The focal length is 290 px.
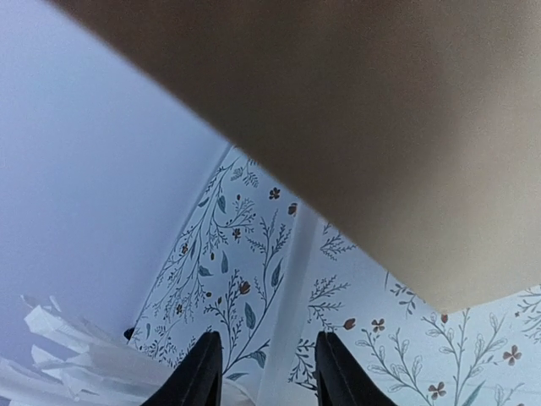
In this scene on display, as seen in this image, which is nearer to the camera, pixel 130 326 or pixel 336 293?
pixel 336 293

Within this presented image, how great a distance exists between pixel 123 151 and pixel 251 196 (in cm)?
19.9

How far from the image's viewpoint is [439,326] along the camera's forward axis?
18.0 centimetres

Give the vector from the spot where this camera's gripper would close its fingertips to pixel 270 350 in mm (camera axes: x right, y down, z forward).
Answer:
(2, 101, 171)

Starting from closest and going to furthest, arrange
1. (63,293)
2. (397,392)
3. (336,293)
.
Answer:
(397,392) → (336,293) → (63,293)

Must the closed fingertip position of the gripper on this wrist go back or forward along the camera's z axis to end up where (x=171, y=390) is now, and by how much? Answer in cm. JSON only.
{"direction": "back", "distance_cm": 3.6}

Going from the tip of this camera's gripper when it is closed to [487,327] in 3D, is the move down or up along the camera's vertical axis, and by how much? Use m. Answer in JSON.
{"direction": "down", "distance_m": 0.043}

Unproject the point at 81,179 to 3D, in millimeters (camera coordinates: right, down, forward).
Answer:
(-264, -27, 350)

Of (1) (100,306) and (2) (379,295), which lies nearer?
(2) (379,295)

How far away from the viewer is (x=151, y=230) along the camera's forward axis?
444mm

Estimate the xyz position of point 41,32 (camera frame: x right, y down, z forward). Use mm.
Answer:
(-293, -216, 250)

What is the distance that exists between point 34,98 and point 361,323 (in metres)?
0.455

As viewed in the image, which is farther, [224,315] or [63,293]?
[63,293]

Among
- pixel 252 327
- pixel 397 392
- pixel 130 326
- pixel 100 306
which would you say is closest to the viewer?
pixel 397 392

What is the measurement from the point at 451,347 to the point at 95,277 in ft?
1.577

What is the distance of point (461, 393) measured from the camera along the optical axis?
0.474 ft

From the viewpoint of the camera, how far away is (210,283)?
0.357 m

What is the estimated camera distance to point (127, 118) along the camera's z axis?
1.206 feet

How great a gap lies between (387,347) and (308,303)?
8.8 centimetres

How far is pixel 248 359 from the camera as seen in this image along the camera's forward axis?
10.85 inches

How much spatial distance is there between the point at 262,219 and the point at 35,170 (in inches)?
12.52

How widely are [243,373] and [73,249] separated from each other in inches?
12.04

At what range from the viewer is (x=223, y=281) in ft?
1.132

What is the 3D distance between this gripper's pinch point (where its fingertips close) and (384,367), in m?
0.160

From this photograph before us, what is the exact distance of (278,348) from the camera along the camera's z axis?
260 millimetres

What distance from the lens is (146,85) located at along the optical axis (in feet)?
1.212

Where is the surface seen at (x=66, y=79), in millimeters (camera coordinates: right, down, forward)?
(-267, -159, 295)
